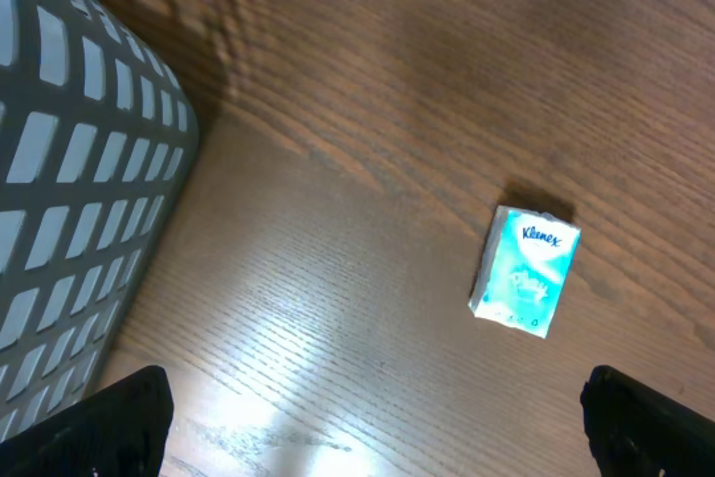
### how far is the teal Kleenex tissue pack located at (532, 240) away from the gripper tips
It's 20.7cm.

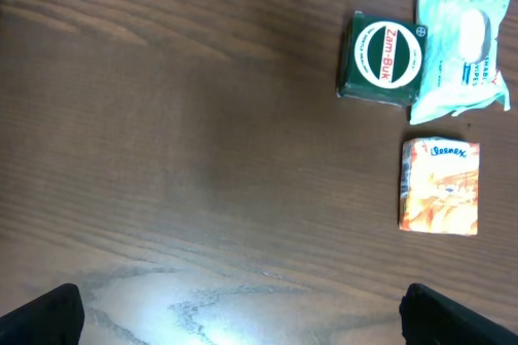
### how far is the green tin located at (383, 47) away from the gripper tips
It's 25.1cm.

